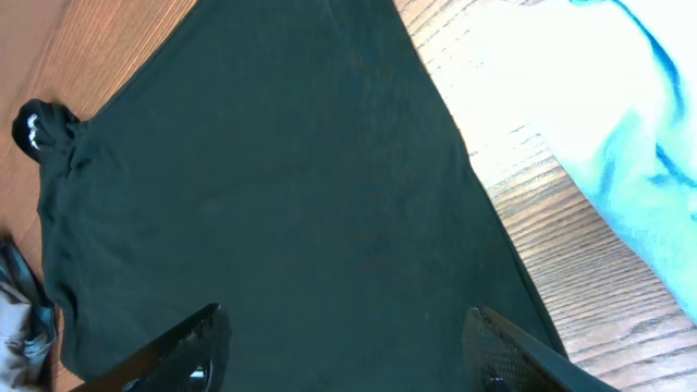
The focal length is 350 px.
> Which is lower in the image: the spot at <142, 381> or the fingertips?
The spot at <142, 381>
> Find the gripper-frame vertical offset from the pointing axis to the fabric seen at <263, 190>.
6.0 cm down
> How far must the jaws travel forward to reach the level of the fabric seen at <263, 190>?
About 22.5 cm
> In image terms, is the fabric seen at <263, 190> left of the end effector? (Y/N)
Y
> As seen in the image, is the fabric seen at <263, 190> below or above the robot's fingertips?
Above
